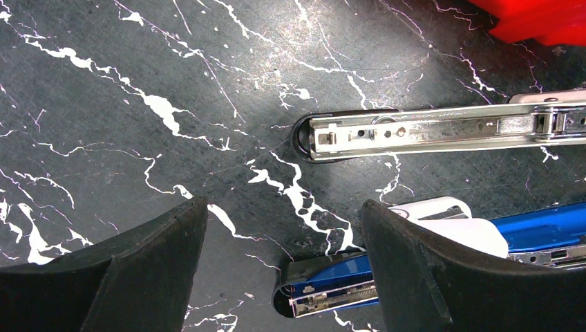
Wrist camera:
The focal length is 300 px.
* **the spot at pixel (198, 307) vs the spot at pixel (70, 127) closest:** spot at pixel (70, 127)
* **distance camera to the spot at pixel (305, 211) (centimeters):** 19.5
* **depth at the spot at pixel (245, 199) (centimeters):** 19.2
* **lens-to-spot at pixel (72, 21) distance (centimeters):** 16.6
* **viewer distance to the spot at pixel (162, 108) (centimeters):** 17.8
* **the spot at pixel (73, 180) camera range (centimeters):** 18.5
